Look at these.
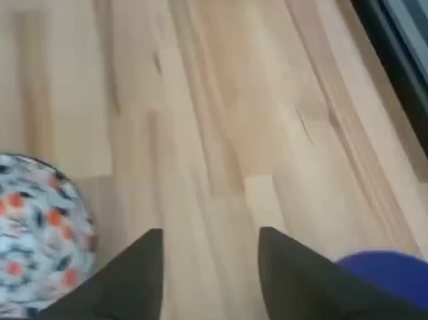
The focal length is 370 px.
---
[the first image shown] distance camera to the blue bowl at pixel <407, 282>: 0.22 m
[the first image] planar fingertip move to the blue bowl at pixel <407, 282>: Right by 0.13 m / down by 0.08 m
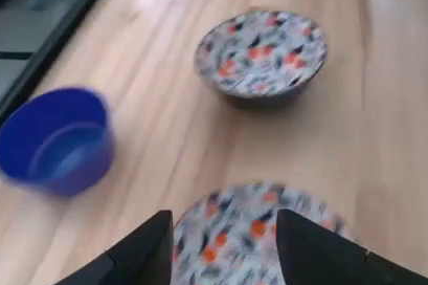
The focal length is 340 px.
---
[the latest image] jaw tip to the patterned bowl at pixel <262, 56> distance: 0.29 m
